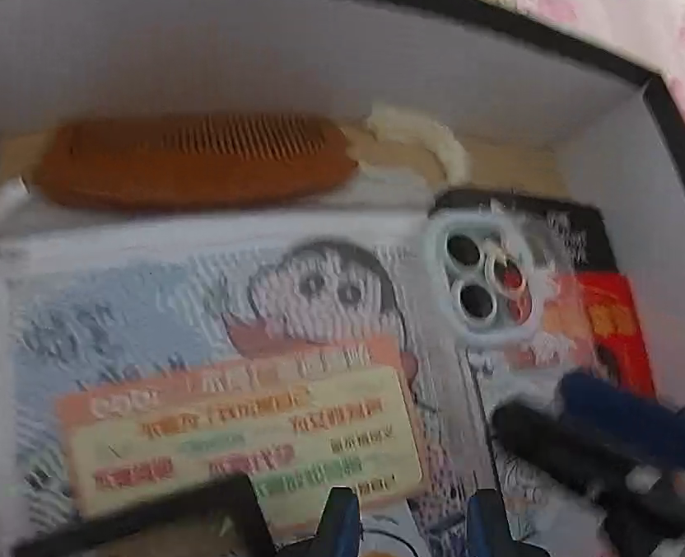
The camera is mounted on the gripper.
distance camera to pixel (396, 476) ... 16 centimeters
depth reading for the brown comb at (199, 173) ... 18 centimeters
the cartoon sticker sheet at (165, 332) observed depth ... 15 centimeters
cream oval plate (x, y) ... not visible
